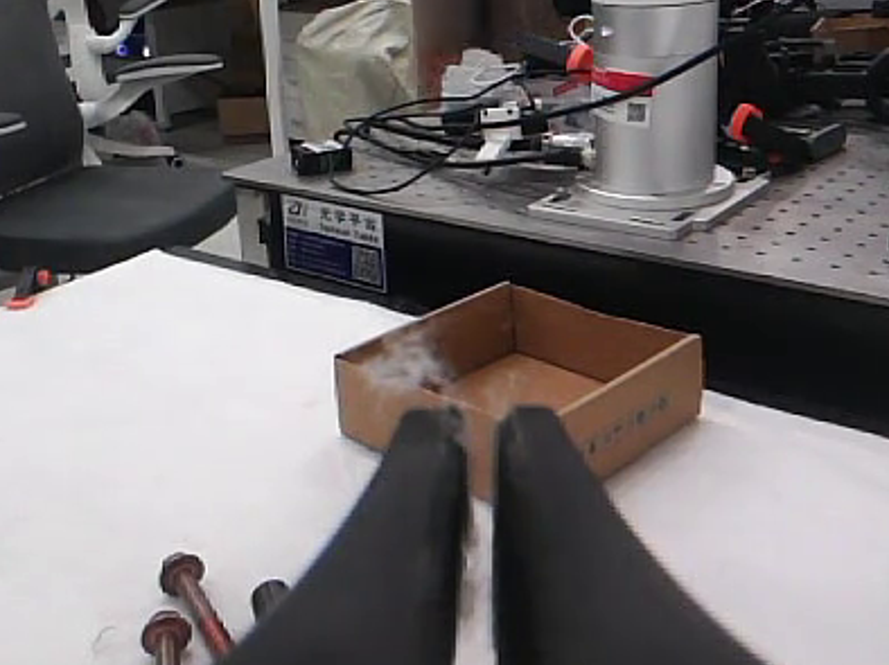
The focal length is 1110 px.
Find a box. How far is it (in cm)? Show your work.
Location: (630, 402)
Edge pixels: (339, 418), (701, 355)
Apparent size = √((701 - 339)² + (418 - 355)²) = 367 px
Physical size ≈ 21.2 cm
Depth = focal length × physical size / apparent size = 1110 × 21.2 / 367 = 64.1 cm
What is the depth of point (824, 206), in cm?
86.1
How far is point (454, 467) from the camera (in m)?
0.107
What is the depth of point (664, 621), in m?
0.082
